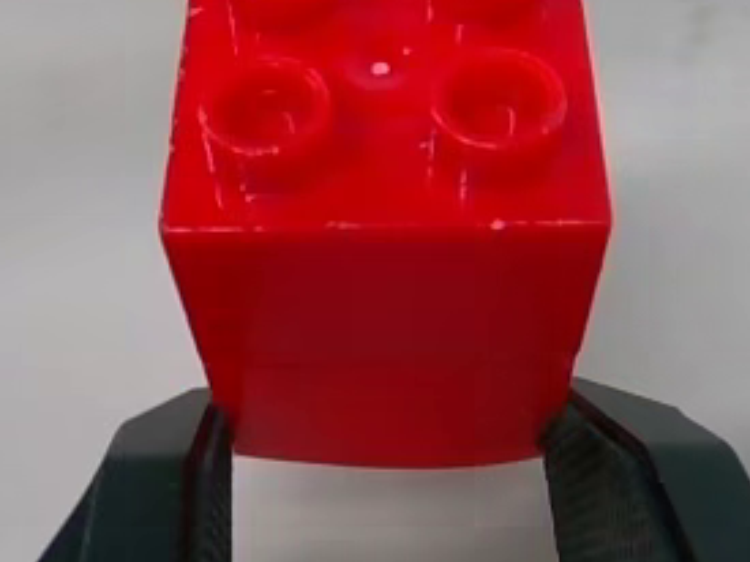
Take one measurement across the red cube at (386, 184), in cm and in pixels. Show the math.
Actual size ≈ 3.1 cm
Edge pixels: (167, 184), (606, 184)
Size in pixels = 606 − 167 = 439 px
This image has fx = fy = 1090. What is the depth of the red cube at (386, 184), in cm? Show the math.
Distance from the camera = focal length × actual size ÷ size in pixels = 1090 × 3.1 ÷ 439 = 7.7 cm
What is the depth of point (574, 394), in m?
0.094
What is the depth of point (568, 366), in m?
0.087
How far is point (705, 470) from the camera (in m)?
0.076
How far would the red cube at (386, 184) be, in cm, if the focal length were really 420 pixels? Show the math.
Distance from the camera = focal length × actual size ÷ size in pixels = 420 × 3.1 ÷ 439 = 3.0 cm
